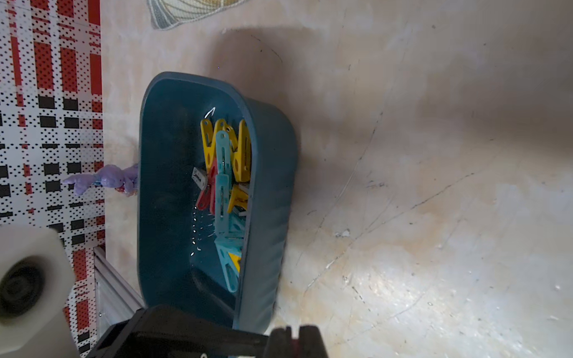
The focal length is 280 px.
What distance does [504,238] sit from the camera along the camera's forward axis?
0.519 feet

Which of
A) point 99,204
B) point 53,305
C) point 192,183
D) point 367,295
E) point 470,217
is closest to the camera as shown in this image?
point 53,305

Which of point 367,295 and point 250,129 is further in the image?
point 367,295

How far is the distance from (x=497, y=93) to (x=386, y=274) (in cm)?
12.7

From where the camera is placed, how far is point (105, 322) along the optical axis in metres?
0.60

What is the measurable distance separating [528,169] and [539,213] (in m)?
0.02

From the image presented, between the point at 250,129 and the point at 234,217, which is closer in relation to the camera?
the point at 250,129

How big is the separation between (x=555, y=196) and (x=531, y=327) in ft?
0.23

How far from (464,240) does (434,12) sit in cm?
13.1

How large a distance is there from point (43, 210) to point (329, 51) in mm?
592

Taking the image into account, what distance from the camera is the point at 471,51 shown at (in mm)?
162

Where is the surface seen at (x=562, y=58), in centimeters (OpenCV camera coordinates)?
(13.7, -5.5, 13.9)

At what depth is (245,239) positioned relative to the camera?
195mm

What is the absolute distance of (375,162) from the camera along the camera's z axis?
0.665 ft

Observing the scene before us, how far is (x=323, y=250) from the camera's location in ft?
0.78

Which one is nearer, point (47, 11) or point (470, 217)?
point (470, 217)

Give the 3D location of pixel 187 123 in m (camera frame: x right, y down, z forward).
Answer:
(-0.108, -0.056, 0.312)

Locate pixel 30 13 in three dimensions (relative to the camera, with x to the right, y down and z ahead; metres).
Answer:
(-0.403, -0.241, 0.458)

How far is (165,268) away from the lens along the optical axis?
1.080 ft

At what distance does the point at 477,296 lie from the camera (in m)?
0.17

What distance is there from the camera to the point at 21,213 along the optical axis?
1.643 feet

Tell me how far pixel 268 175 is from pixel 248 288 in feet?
0.27

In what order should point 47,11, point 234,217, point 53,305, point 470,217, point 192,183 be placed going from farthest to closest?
1. point 47,11
2. point 192,183
3. point 234,217
4. point 470,217
5. point 53,305
